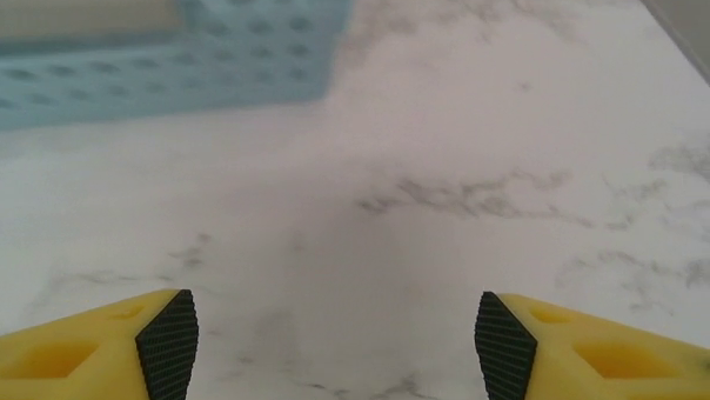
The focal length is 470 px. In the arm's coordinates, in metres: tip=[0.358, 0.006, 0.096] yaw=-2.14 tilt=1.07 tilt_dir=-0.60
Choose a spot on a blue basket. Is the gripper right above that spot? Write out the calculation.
Blue basket: pixel (252, 39)
Going straight down, the gripper lands at: (323, 375)
Offset right in the picture ≈ -0.030 m
Offset up in the picture ≈ 0.101 m
Picture right, in the arm's axes = (cos(yaw), sin(yaw)) = (cos(-2.14), sin(-2.14)) = (-0.539, -0.842)
Picture up, in the arm's axes = (-sin(yaw), cos(yaw)) = (0.842, -0.539)
Move = offset right * picture right + offset up * picture up = -0.030 * (-0.539, -0.842) + 0.101 * (0.842, -0.539) = (0.101, -0.029) m
New position = tip + move = (0.358, 0.006) + (0.101, -0.029) = (0.459, -0.023) m
Distance to move = sqrt(0.101^2 + (-0.029)^2) = 0.105 m
Lined up (within 0.02 m)? 0.105 >= 0.02, so no
